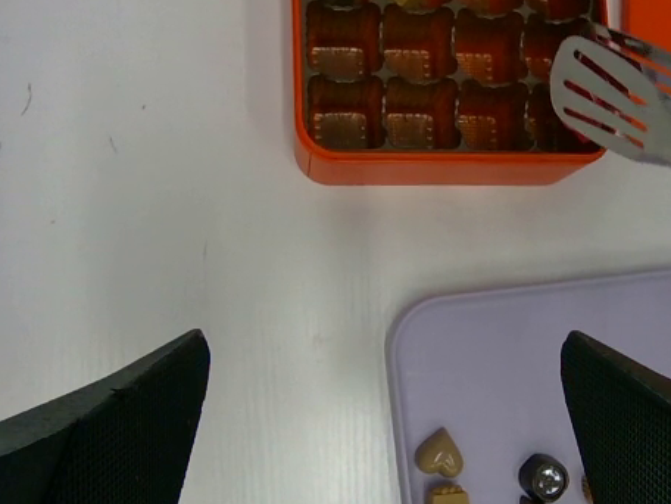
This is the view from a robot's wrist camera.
Q1. which way do i move the gripper sideways to line up with the tan heart @ (x=436, y=456)?
A1. right

Q2. If we drive the gripper forward 100 mm, do the fingertips go past the point where they'd be even with the tan heart @ (x=436, y=456)? True or false?
A2. true

